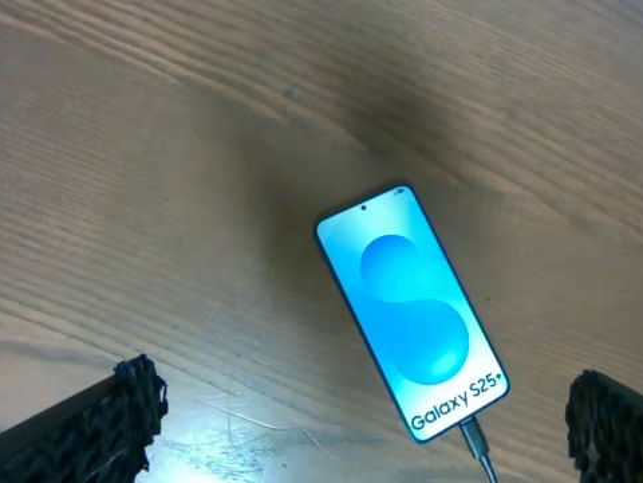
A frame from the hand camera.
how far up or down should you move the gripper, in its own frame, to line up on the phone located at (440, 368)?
12.4 centimetres down
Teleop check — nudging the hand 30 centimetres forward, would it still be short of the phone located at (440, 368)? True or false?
false
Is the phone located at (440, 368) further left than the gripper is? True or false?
false
